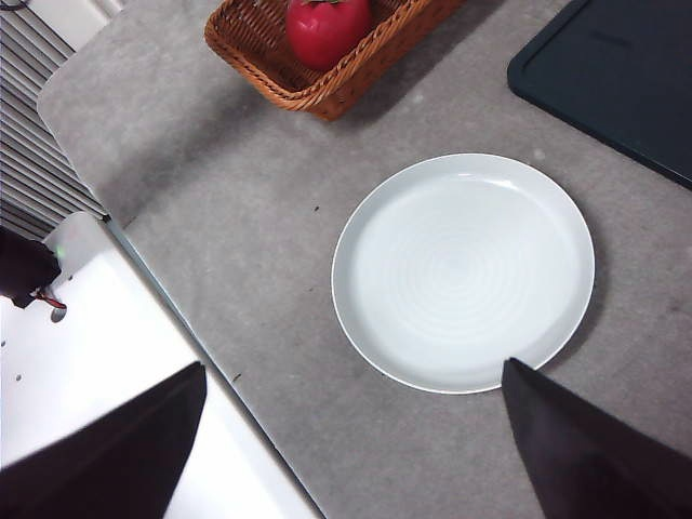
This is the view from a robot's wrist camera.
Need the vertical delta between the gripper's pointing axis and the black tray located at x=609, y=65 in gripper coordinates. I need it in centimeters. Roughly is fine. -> Up: 7 centimetres
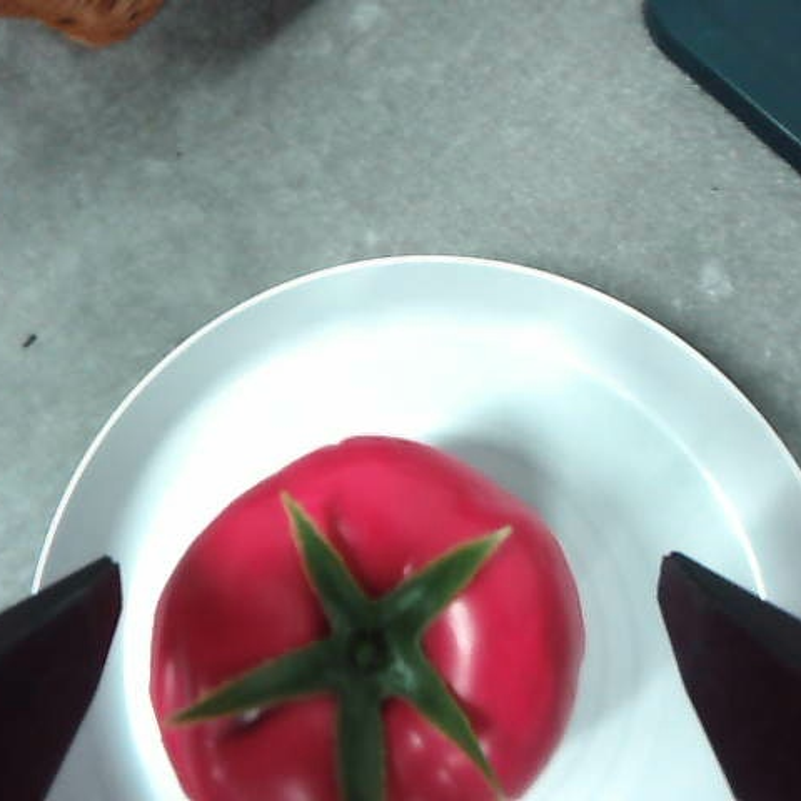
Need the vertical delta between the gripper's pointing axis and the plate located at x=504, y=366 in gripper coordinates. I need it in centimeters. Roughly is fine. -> Up: 1 centimetre
